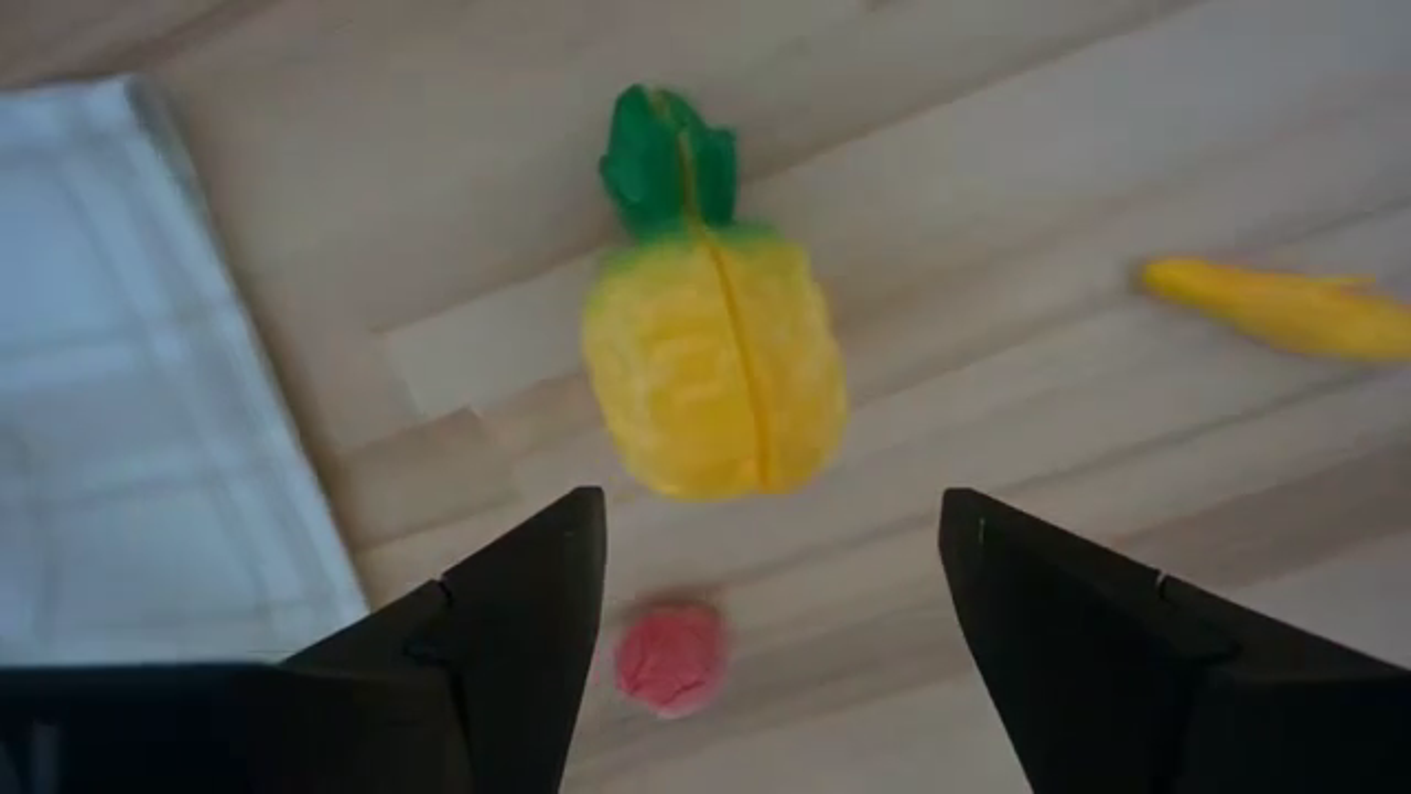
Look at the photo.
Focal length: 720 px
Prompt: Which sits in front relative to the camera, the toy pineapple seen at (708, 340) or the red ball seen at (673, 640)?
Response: the toy pineapple

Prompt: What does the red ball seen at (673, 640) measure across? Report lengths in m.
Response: roughly 0.027 meters

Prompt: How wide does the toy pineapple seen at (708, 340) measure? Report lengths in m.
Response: roughly 0.043 meters

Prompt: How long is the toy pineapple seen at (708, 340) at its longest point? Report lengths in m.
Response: roughly 0.080 meters

